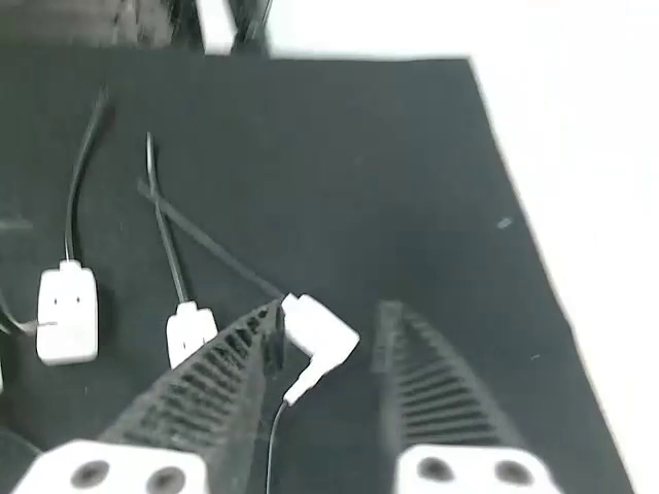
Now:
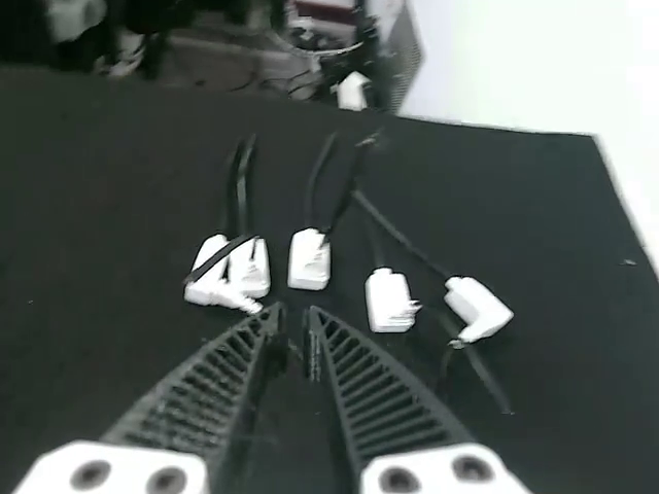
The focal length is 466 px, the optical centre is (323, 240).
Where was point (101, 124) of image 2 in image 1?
out of view
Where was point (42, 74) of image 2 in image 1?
out of view
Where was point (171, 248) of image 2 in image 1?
out of view
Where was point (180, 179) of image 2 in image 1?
out of view
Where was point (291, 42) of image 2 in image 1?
out of view
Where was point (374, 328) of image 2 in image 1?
hidden
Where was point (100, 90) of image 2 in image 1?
out of view
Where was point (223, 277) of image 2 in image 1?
out of view
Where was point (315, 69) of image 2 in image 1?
out of view
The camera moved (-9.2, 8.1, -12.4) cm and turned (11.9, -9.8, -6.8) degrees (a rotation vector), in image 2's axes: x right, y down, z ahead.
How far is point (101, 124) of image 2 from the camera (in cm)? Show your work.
In image 1: out of view, so can't triangulate
Estimated depth ≈ 44.2 cm
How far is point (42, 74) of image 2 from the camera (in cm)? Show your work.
In image 1: out of view, so can't triangulate
Estimated depth ≈ 45.8 cm
